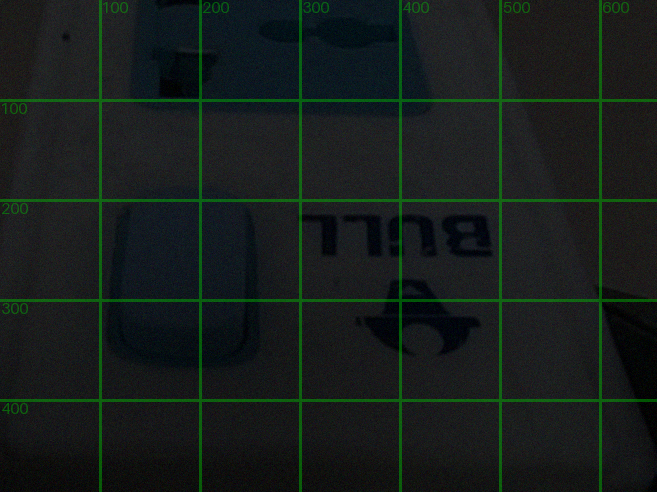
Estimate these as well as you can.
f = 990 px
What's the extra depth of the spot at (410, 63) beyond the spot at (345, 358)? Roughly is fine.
About 31 mm
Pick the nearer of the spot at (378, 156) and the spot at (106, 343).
The spot at (106, 343)
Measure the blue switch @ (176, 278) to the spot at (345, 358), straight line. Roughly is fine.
About 15 mm
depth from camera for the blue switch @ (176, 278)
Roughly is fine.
About 80 mm
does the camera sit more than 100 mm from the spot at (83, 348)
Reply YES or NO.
NO
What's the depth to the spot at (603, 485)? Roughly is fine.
About 78 mm
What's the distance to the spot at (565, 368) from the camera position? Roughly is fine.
About 82 mm
